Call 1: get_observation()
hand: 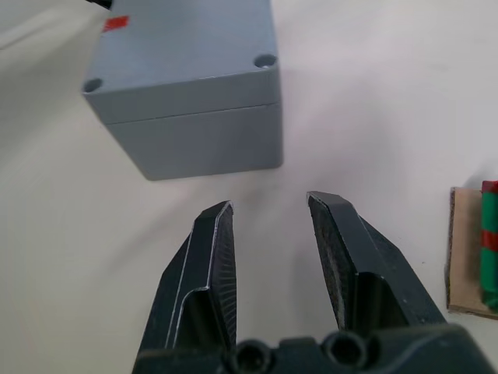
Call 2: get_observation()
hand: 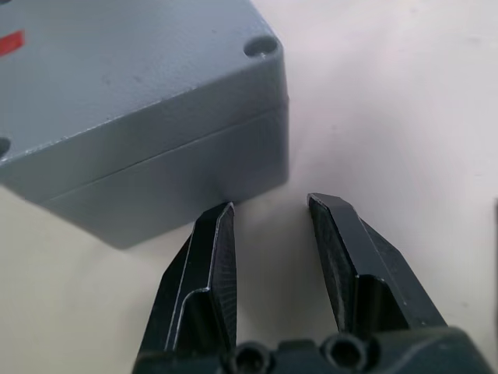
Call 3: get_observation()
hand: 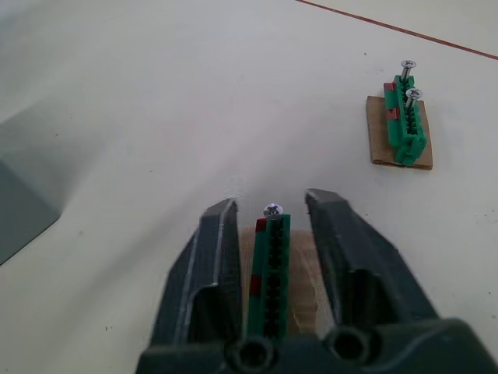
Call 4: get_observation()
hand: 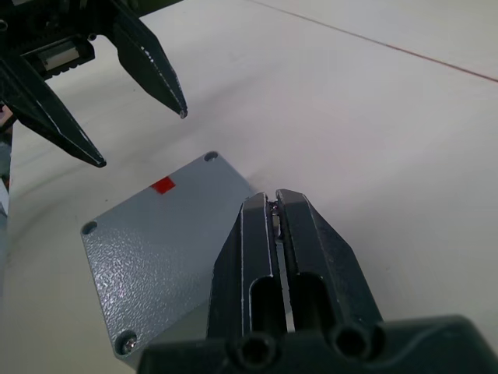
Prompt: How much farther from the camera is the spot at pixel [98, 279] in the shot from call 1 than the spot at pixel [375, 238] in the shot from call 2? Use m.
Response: 0.050 m.

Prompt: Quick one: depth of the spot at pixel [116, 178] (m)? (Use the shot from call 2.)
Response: 0.076 m.

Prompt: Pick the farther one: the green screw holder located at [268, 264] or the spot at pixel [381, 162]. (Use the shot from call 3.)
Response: The spot at pixel [381, 162].

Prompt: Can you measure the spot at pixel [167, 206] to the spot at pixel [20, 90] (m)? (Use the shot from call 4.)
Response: 0.075 m.

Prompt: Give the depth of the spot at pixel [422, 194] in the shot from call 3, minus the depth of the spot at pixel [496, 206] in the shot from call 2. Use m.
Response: 0.026 m.

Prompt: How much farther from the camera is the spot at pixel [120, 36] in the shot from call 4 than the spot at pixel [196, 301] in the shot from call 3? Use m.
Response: 0.083 m.

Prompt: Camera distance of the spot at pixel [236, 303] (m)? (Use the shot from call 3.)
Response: 0.082 m.

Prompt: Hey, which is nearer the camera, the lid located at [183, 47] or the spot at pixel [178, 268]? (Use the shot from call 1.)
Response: The spot at pixel [178, 268].

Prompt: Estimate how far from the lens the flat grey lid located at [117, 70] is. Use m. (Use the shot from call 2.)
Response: 0.069 m.

